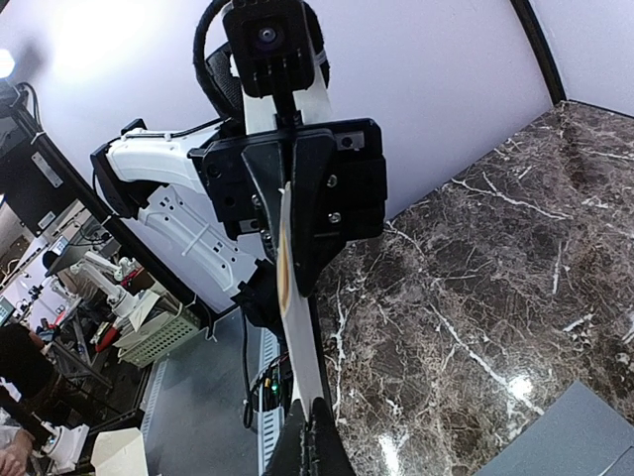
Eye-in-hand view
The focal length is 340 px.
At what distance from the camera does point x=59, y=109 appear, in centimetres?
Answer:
55.2 centimetres
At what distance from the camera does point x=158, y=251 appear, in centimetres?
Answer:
72.6 centimetres
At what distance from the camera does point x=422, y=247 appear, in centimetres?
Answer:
55.2 centimetres
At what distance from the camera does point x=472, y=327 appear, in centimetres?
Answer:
37.9 centimetres
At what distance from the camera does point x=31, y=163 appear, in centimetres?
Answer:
64.9 centimetres
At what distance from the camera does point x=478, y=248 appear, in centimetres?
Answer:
46.6 centimetres
